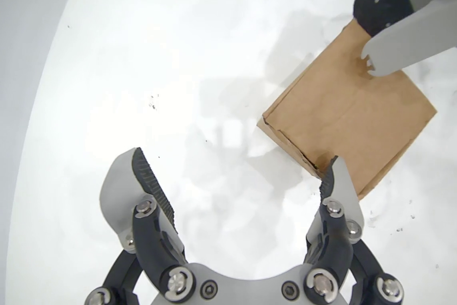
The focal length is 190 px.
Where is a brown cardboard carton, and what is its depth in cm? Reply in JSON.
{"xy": [347, 112], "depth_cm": 12.6}
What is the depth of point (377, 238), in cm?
20.4
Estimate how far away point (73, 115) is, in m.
0.197
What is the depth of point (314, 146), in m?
0.127
